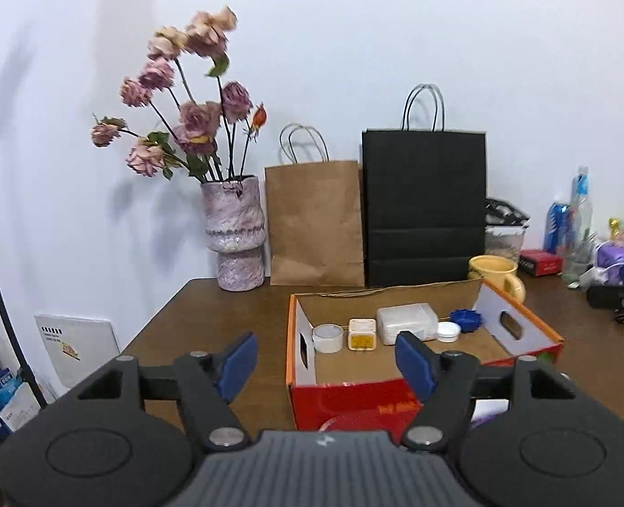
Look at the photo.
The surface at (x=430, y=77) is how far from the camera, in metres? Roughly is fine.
approx. 0.67 m

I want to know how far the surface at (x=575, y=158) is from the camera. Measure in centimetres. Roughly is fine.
approx. 68 cm

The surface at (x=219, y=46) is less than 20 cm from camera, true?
no

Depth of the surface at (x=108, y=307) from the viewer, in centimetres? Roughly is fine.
approx. 92 cm

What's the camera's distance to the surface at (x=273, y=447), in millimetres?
approx. 57 mm

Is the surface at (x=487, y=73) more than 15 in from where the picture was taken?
yes

